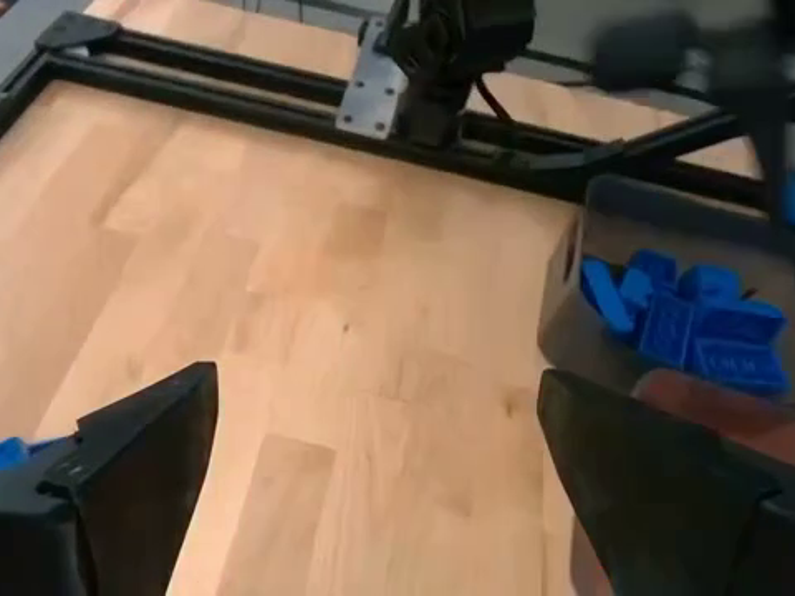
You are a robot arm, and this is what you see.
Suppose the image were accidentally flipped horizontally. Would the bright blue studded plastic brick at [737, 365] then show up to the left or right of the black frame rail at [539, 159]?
left
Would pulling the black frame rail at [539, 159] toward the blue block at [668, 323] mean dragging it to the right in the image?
yes
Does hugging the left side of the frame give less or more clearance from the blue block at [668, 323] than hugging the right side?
more
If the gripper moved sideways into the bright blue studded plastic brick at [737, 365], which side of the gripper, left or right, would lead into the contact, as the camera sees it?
right
